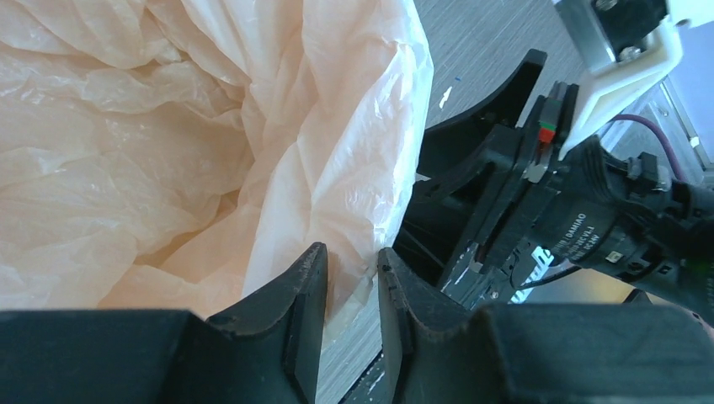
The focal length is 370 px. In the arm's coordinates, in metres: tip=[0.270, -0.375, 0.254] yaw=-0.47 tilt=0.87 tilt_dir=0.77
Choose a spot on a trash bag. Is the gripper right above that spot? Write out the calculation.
Trash bag: pixel (214, 119)
Where the gripper would land: (350, 247)
Gap right in the picture: about -0.051 m
Gap up in the picture: about 0.077 m
Picture right, in the arm's axes = (cos(yaw), sin(yaw)) = (cos(-0.47), sin(-0.47)) = (0.892, -0.453)
Picture up, in the arm's axes = (-sin(yaw), cos(yaw)) = (0.453, 0.892)
Move = gap right * picture right + gap up * picture up = -0.051 * (0.892, -0.453) + 0.077 * (0.453, 0.892) = (-0.011, 0.092) m
Goal = tip + move = (0.270, -0.375) + (-0.011, 0.092) = (0.259, -0.283) m
Length of the move = sqrt((-0.011)^2 + 0.092^2) = 0.093 m
Lined up (within 0.02 m)? 0.093 >= 0.02, so no
